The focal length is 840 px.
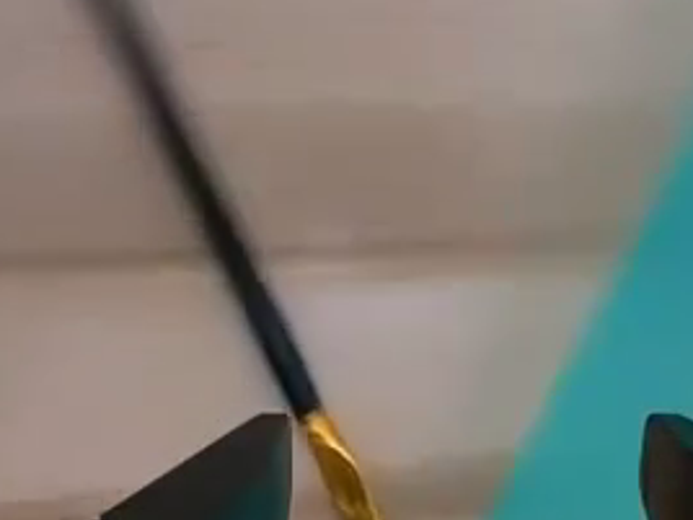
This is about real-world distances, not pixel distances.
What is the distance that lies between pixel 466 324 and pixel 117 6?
10.3cm

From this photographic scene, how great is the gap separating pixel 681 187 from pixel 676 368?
47mm

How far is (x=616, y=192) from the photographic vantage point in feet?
0.644

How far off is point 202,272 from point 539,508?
10.7cm

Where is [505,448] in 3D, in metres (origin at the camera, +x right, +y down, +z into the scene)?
(0.041, 0.048, 0.210)

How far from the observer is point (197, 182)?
0.184m

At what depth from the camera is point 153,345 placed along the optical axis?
0.630 feet

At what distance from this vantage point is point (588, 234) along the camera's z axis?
19.8 centimetres

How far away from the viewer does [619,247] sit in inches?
7.86

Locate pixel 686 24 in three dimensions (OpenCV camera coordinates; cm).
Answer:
(7.7, -5.3, 18.8)

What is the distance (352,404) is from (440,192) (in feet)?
0.181

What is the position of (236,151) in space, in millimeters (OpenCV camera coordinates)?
(-23, -23, 184)

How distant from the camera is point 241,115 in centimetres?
18.2

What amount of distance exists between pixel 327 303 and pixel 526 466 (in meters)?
0.069

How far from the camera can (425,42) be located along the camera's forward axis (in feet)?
0.600

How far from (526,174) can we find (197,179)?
0.074m

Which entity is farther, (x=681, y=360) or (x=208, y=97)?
(x=681, y=360)

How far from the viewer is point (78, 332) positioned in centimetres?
18.9

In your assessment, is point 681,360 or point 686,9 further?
point 681,360

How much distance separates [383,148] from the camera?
187 mm
